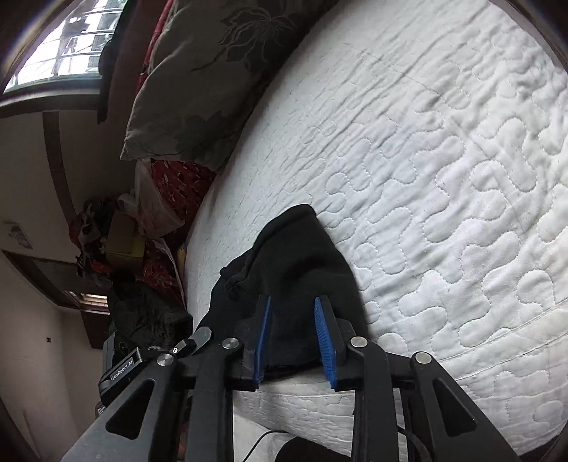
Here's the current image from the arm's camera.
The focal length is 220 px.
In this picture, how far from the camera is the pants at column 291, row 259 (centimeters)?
About 15.5 cm from the camera.
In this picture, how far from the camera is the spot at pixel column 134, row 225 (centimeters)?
About 88.6 cm from the camera.
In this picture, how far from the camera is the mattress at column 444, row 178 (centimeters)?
About 9.6 cm from the camera.
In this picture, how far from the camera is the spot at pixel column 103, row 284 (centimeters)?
About 101.8 cm from the camera.
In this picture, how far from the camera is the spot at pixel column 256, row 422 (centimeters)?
About 31.6 cm from the camera.
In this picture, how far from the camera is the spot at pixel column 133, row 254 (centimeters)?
About 85.6 cm from the camera.
